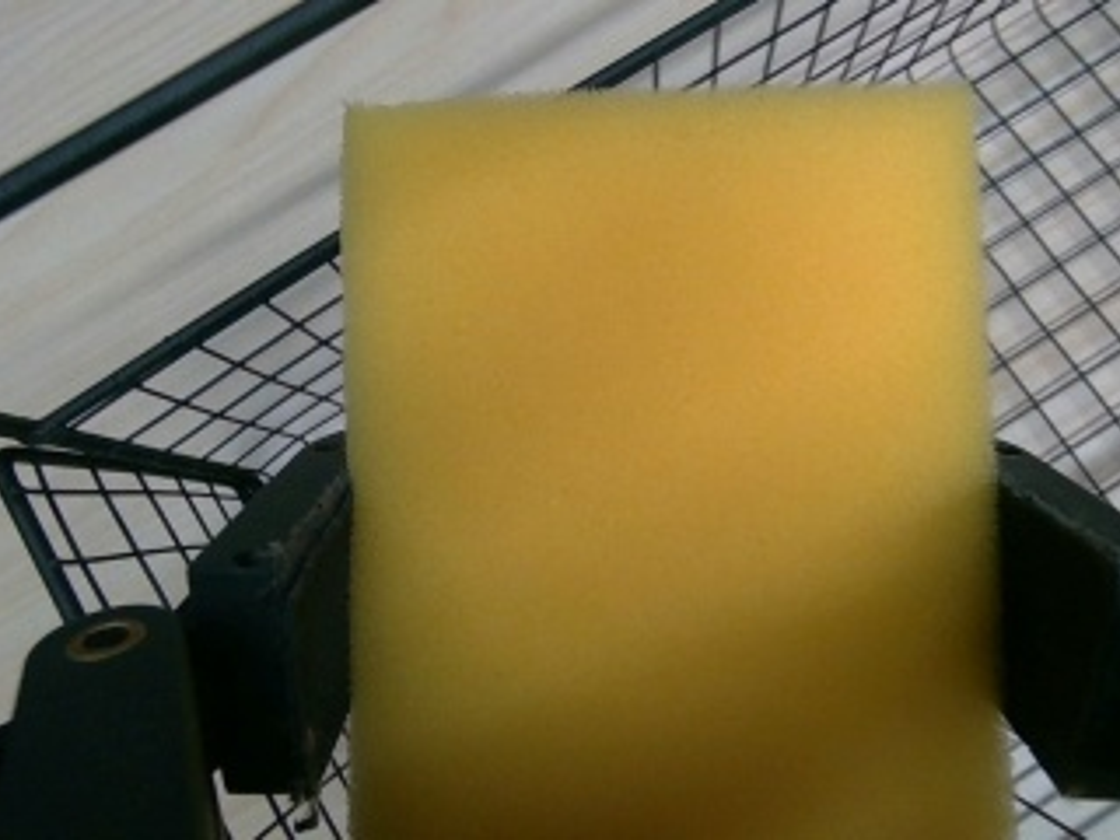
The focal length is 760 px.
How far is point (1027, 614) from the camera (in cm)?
7.2
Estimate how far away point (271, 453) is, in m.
0.195
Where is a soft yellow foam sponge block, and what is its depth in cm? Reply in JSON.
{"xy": [673, 586], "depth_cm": 7.1}
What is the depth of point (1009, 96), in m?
0.196
